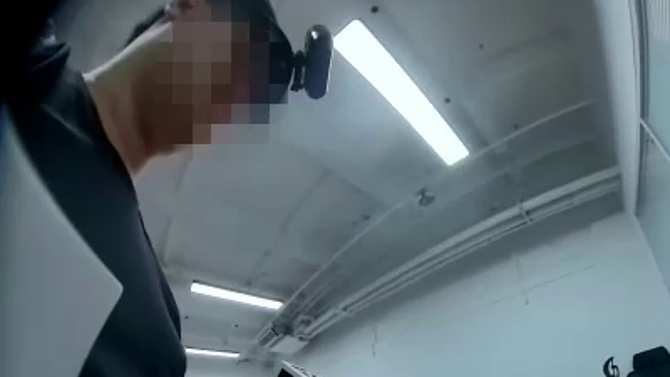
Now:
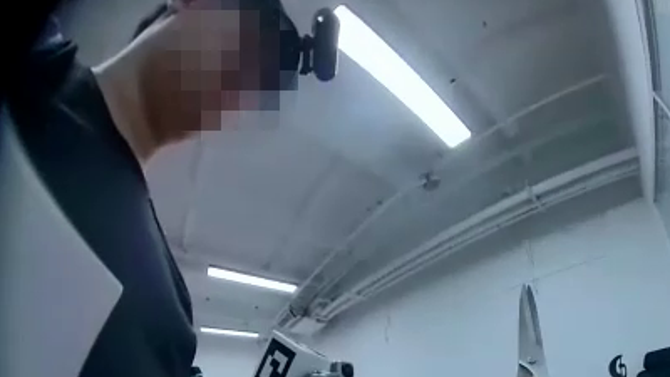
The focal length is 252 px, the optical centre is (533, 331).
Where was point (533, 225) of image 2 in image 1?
[520, 239]
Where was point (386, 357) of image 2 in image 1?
[374, 373]
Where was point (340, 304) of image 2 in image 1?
[325, 320]
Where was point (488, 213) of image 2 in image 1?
[479, 228]
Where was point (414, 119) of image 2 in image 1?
[406, 136]
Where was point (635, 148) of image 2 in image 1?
[618, 166]
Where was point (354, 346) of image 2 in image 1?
[339, 363]
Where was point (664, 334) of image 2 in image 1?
[648, 335]
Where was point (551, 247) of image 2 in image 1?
[539, 259]
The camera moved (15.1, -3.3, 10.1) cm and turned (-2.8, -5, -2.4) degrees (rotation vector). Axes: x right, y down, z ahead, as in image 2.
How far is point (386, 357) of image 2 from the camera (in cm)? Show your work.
In image 1: (374, 373)
Lens distortion: too large to triangulate
Depth ~ 346.4 cm
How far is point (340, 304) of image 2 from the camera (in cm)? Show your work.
In image 1: (325, 320)
Lens distortion: too large to triangulate
Depth ~ 333.4 cm
